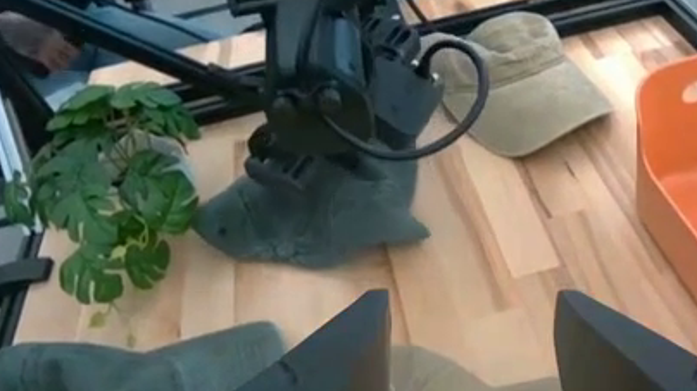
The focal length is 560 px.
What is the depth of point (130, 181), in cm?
46.7
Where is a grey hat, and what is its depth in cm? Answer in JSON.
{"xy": [309, 229], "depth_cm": 49.0}
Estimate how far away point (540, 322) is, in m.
0.429
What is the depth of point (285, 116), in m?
0.315
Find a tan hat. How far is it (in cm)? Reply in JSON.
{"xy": [546, 100], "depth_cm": 53.7}
